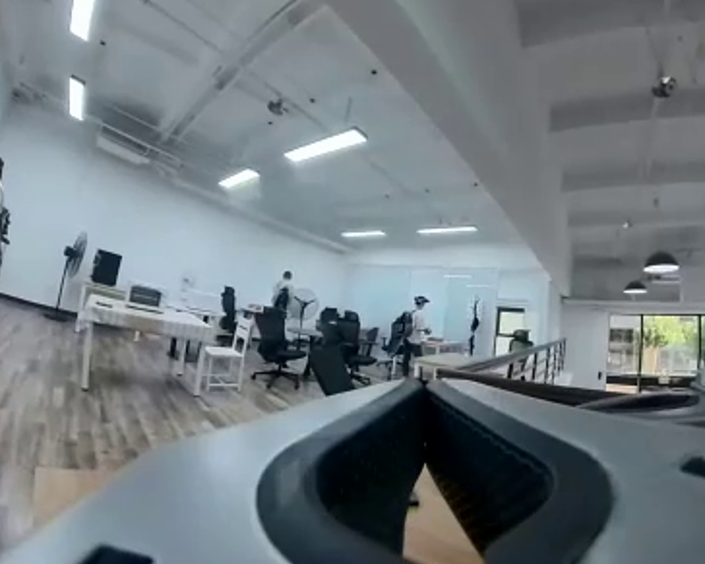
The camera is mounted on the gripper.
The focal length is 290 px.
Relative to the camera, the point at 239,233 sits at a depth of 5437mm.
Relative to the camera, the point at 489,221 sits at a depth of 5044mm.
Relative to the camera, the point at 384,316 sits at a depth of 5407mm.
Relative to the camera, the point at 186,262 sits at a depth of 4900mm.
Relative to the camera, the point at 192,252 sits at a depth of 4953mm.
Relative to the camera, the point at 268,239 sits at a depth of 5816mm.
